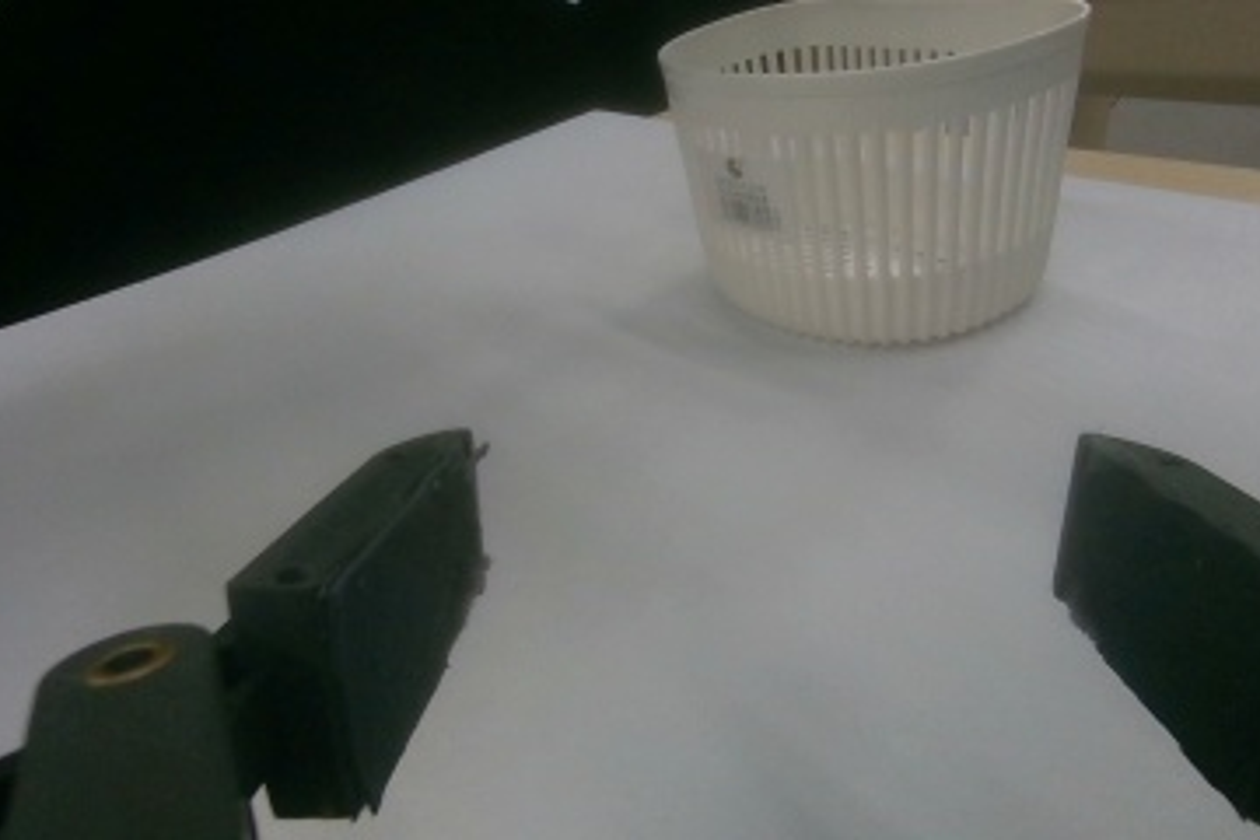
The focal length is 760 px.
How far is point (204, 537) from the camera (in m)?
0.261
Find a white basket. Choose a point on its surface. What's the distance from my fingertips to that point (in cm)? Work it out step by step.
Where the fingertips would meet: at (758, 464), depth ≈ 11.2 cm
White basket: at (873, 113), depth ≈ 23.7 cm
Ahead = object depth − fingertip depth = 23.7 − 11.2 = 12.5 cm
Right of the fingertips ≈ 4.6 cm
Down from the fingertips ≈ -10.2 cm
Total distance = √(ahead² + right² + down²) = √(12.5² + 4.6² + (-10.2)²) = 16.8 cm
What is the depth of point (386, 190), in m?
0.580
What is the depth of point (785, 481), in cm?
24.0
